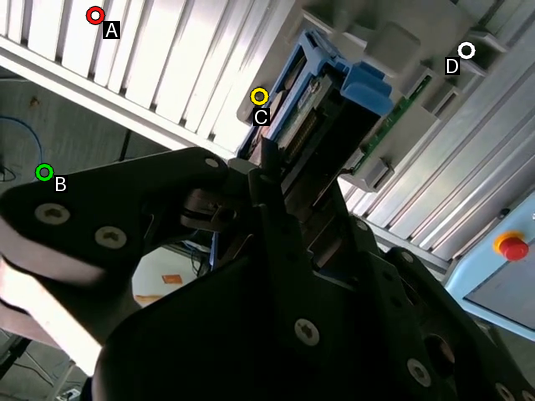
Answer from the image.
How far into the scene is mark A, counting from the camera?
about 0.358 m
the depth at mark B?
about 1.439 m
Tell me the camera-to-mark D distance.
about 0.333 m
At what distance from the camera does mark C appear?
about 0.383 m
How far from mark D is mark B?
about 1.616 m
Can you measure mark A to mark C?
about 0.198 m
